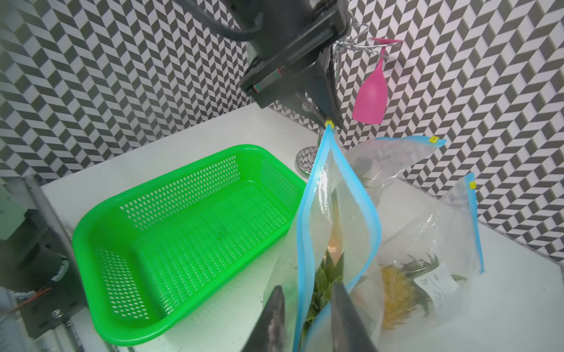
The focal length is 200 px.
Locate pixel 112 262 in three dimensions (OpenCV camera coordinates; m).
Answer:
(-0.312, 0.129, 0.341)

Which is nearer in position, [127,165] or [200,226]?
[200,226]

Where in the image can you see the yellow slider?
(328,123)

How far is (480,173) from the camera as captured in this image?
0.51 meters

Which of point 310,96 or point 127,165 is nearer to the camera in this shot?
point 310,96

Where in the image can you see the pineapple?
[328,274]

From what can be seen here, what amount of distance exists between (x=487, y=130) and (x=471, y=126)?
0.100 ft

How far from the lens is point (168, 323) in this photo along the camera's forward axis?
0.26 metres

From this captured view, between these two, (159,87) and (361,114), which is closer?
(361,114)

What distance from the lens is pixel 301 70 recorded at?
168 mm

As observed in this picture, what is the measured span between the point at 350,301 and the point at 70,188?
0.72 m

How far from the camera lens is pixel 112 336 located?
23.9 cm

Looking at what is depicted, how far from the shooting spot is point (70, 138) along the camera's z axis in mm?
519

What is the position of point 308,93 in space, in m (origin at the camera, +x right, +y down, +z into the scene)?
(0.016, -0.080, 0.191)

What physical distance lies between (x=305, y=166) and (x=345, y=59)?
318 mm

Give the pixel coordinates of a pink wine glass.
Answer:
(370,94)

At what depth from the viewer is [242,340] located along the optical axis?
0.06m

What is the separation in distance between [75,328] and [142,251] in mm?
130

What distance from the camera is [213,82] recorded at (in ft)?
2.45

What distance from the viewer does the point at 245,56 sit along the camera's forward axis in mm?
800
